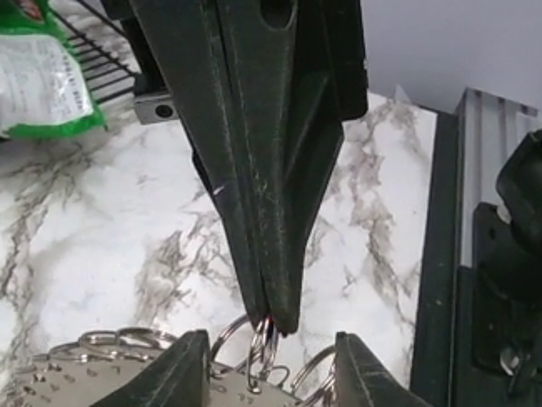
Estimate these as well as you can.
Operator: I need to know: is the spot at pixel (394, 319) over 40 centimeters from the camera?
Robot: Yes
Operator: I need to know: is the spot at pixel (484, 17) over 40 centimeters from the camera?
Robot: Yes
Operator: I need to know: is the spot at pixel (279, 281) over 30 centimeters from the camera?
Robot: No
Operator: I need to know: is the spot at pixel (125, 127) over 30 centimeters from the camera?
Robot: Yes
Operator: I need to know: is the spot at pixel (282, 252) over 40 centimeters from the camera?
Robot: No
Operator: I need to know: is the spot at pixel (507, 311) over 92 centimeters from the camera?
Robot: No
